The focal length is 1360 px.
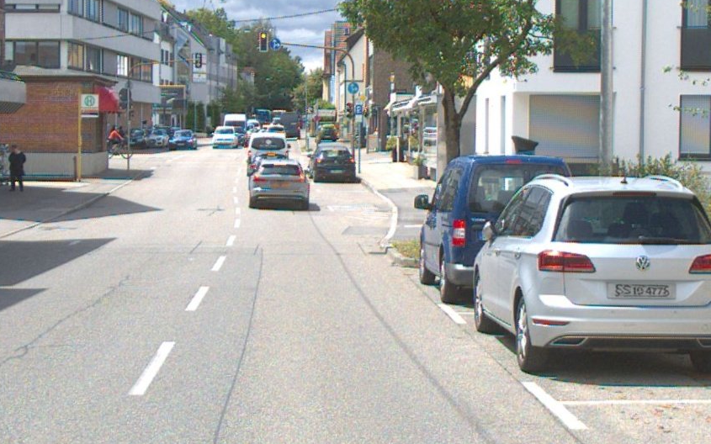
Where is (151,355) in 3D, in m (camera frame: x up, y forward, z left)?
(-1.11, 11.86, 1.78)

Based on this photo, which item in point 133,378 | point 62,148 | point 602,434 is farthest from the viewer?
point 62,148

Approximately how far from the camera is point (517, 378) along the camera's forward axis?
11.1 m

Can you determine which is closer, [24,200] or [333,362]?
[333,362]

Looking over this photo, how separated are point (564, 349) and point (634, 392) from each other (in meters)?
1.00

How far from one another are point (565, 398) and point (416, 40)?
13.1 metres

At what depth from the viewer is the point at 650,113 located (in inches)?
1378

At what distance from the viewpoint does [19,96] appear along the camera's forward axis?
49.8 metres

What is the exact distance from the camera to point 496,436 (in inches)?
334

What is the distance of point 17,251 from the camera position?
1007 inches

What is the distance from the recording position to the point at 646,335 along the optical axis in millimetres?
10838

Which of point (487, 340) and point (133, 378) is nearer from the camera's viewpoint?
point (133, 378)

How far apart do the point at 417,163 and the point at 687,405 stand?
4812 centimetres

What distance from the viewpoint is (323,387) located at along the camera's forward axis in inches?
406

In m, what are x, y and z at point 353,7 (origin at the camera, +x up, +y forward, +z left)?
(3.67, 24.22, 0.04)

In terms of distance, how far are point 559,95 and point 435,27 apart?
1453 centimetres

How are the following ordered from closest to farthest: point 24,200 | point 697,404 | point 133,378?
point 697,404
point 133,378
point 24,200

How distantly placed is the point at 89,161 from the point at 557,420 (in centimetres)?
5209

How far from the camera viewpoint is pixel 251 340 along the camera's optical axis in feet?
43.2

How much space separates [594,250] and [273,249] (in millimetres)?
15747

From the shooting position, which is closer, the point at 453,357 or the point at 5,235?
the point at 453,357

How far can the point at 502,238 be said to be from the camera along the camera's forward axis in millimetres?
13458

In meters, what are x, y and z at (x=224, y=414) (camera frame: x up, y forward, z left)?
(-1.25, 9.25, 0.90)
